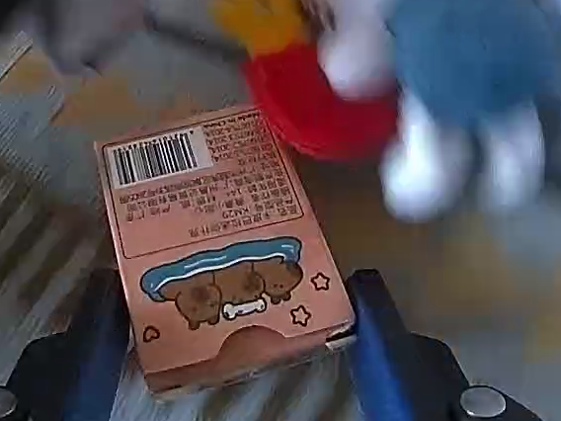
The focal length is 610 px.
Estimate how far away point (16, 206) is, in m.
0.144
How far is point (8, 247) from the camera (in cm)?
13.8
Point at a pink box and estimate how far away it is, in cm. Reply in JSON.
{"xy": [222, 240], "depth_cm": 11.1}
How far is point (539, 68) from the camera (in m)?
0.104
